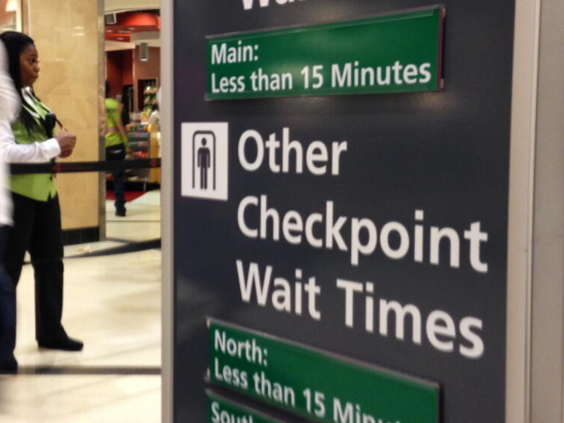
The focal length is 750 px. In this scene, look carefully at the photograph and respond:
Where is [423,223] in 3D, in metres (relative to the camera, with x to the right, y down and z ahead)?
(0.25, 0.02, 1.37)

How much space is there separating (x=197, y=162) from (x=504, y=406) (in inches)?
35.6

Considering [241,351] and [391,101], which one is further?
[241,351]

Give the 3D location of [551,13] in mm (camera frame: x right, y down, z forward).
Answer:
(418, -309, 1183)

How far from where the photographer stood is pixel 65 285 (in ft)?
17.5

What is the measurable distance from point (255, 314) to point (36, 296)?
2280mm

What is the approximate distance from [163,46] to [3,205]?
62cm

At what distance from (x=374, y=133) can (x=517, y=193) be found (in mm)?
312

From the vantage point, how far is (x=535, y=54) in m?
1.19

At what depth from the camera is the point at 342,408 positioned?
151cm

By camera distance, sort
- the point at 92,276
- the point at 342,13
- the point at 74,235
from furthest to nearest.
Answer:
the point at 74,235 > the point at 92,276 > the point at 342,13

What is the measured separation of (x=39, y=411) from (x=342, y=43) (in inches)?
83.9

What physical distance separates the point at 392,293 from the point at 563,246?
0.33 meters

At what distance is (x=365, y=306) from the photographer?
1477 millimetres

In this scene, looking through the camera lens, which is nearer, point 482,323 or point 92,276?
point 482,323

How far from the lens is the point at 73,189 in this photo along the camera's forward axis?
770 cm

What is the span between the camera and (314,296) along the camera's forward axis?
1573 mm

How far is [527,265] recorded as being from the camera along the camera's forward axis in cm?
123

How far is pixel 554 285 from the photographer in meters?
1.23

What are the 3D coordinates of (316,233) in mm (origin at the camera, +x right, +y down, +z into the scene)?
(71, 45, 1563)

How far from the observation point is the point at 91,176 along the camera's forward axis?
25.6 ft

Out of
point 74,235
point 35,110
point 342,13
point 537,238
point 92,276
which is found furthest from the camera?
point 74,235

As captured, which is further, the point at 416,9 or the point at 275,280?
the point at 275,280
